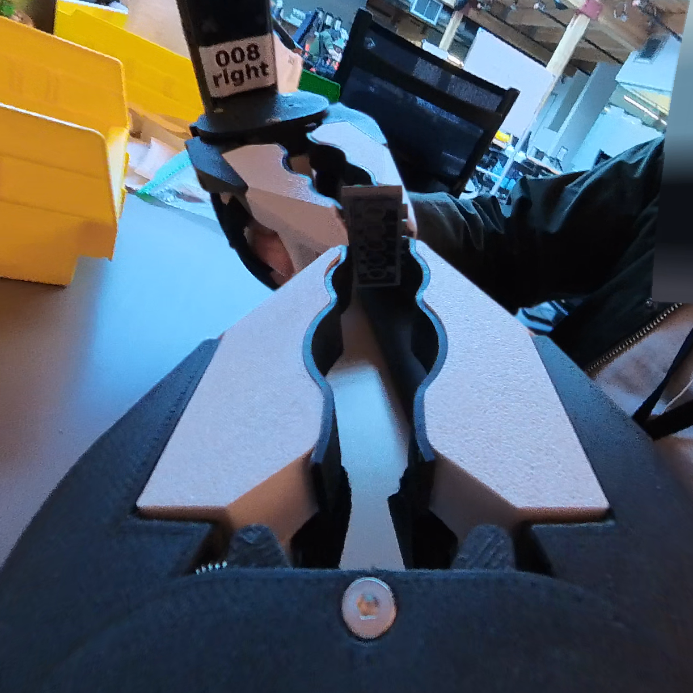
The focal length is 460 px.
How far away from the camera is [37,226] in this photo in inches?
9.98

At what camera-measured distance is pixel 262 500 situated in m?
0.071

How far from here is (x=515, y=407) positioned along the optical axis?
7.9 cm

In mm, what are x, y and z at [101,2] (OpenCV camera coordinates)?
(-589, -836, 1057)

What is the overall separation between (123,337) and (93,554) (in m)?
0.229

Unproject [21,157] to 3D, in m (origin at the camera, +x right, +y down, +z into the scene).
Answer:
(-0.157, -0.094, 0.225)

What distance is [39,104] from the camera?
37.1cm

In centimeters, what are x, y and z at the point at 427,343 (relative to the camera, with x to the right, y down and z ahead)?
(1.9, -0.1, 10.3)

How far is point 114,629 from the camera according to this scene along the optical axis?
0.055 metres

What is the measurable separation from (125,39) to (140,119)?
9.0 cm

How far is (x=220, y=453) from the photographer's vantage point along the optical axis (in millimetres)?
76

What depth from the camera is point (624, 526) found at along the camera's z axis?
0.062 metres

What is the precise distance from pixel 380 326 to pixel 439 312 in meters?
0.275

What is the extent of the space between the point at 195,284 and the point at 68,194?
0.361 feet

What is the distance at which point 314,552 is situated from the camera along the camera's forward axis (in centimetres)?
21.2

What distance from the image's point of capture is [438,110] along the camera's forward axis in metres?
1.078

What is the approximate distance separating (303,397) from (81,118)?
42.5 cm
